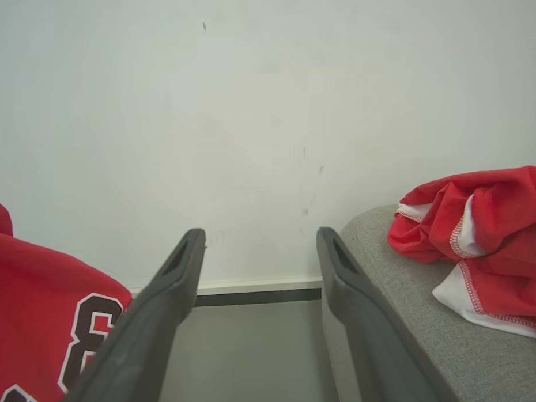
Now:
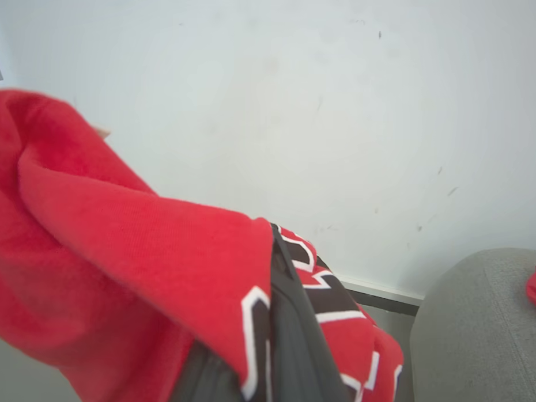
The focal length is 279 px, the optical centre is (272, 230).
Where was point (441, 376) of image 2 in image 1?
[343, 352]
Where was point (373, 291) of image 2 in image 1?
[288, 286]
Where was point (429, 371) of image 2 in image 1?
[336, 351]
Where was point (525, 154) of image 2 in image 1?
[370, 117]
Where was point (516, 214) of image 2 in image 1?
[382, 176]
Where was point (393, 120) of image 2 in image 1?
[243, 109]
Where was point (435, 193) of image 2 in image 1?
[306, 174]
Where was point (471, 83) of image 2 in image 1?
[302, 59]
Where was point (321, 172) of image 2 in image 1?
[192, 177]
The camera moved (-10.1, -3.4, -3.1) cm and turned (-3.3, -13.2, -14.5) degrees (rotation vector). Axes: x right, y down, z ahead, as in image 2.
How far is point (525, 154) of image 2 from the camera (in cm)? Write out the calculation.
In image 1: (370, 117)
Lens distortion: too large to triangulate
Depth ≈ 45.7 cm
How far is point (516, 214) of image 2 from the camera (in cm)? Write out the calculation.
In image 1: (382, 176)
Lens distortion: too large to triangulate
Depth ≈ 50.9 cm
